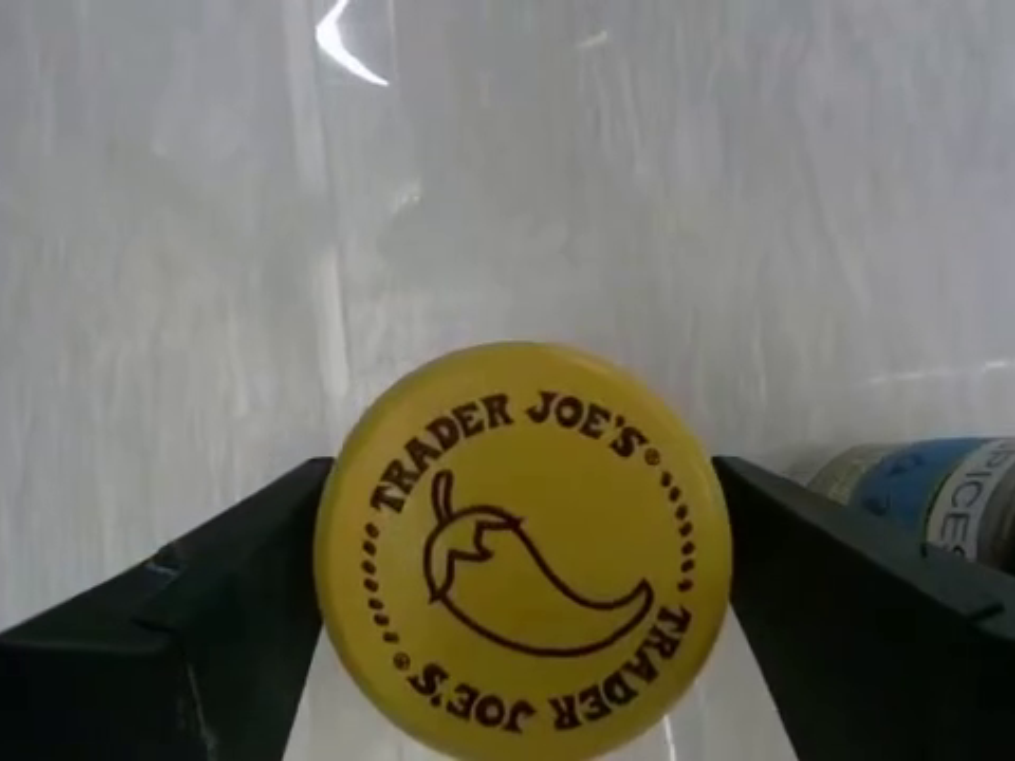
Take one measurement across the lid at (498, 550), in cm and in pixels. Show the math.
Physical size: about 4.8 cm
Edges: (316, 550), (730, 550)
Size in pixels = 730 - 316 = 414 px
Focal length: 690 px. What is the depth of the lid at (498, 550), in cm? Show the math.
Depth = focal length * physical size / size in pixels = 690 * 4.8 / 414 = 8.0 cm
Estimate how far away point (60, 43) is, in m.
0.209
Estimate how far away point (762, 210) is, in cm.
19.4
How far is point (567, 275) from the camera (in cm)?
19.3
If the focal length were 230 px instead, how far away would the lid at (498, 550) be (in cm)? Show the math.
Depth = focal length * physical size / size in pixels = 230 * 4.8 / 414 = 2.7 cm
